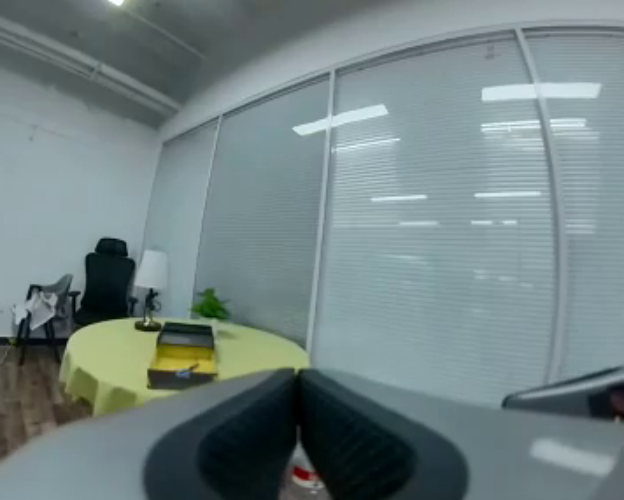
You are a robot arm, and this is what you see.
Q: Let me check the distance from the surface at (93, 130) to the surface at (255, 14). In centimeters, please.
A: 214.2 centimeters.
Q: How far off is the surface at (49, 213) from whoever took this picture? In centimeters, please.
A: 186.7 centimeters.
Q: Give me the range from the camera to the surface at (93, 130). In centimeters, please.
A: 215.8 centimeters.
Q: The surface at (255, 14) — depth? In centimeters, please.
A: 213.6 centimeters.
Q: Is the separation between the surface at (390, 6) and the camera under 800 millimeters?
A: No.
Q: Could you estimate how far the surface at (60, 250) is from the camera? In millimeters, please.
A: 1976 millimeters.
